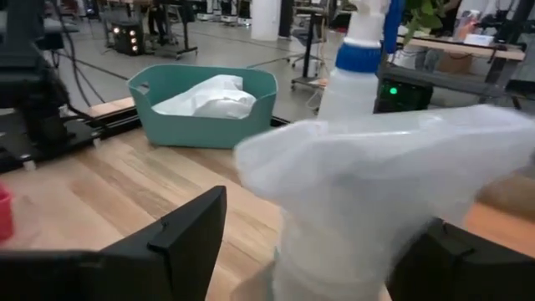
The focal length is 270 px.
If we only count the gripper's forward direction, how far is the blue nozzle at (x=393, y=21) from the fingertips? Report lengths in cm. Roughly 16.4 centimetres.
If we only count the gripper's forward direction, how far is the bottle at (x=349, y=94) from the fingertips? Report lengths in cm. Roughly 11.3 centimetres.
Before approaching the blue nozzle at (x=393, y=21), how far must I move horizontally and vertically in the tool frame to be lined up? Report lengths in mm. Right by 98 millimetres / up by 80 millimetres.
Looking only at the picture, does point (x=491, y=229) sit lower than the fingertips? Yes.
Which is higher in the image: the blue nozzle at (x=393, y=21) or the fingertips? The blue nozzle at (x=393, y=21).
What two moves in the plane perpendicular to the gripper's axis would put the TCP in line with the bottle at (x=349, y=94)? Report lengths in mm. Right by 52 millimetres / up by 24 millimetres.
